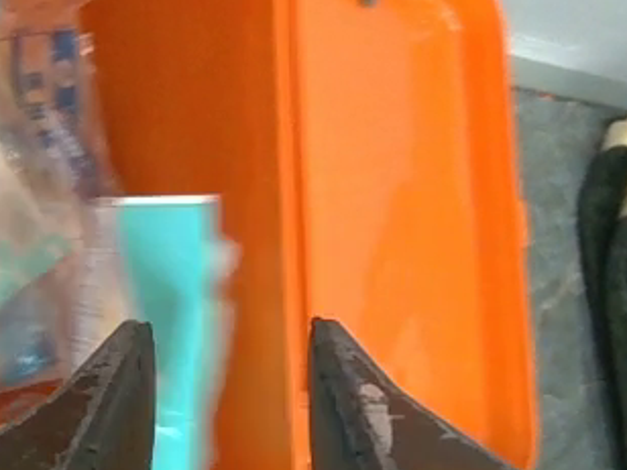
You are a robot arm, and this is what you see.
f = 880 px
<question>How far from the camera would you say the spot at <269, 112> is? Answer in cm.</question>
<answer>25.5</answer>
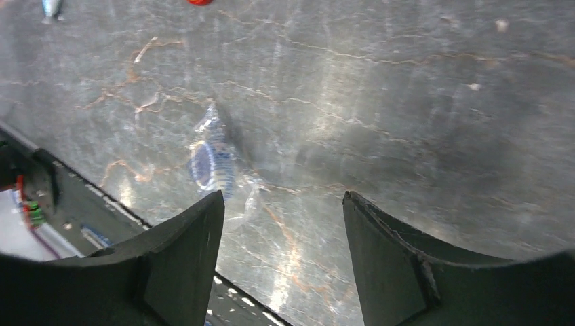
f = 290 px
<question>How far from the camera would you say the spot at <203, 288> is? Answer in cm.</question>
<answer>11.1</answer>
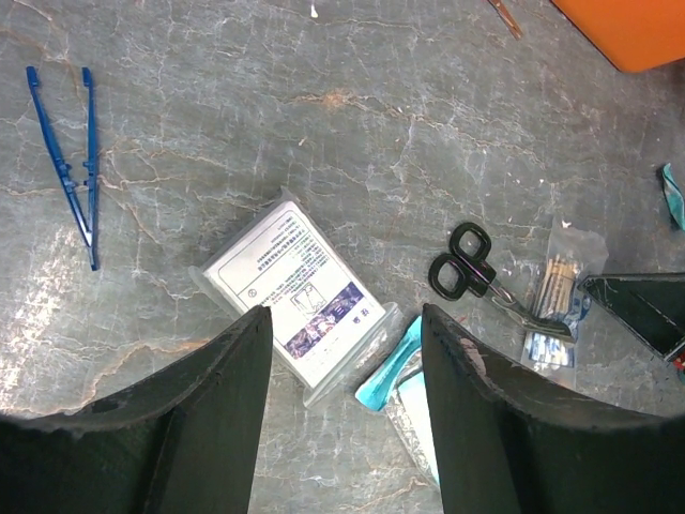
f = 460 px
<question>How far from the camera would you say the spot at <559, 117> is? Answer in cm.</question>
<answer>39.2</answer>
